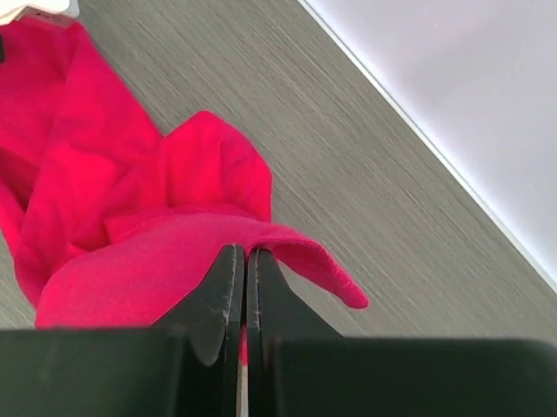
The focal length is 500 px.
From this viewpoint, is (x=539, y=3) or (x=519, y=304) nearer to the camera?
(x=539, y=3)

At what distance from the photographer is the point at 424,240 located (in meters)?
0.540

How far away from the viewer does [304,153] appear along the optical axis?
52.1cm

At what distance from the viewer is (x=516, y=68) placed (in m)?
0.442

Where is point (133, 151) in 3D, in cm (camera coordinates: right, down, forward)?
(-13.1, -5.2, 44.4)

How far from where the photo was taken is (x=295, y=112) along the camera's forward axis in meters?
0.527

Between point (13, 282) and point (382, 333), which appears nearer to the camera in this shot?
point (13, 282)

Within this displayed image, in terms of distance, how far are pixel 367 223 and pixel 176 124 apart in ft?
0.719

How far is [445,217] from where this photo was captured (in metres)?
0.553

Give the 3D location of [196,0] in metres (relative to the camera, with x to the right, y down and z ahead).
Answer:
(-0.087, -0.221, 0.521)

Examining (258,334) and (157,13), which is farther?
(157,13)

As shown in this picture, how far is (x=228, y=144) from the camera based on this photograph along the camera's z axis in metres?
0.460

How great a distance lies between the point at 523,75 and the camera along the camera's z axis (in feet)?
1.453

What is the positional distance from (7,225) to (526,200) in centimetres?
50.2

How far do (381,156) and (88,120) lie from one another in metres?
0.301

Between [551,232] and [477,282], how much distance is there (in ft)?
0.309

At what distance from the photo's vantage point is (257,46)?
53.0 centimetres

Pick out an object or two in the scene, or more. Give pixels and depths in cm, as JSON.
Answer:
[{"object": "red t-shirt", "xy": [101, 185], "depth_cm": 42.3}]
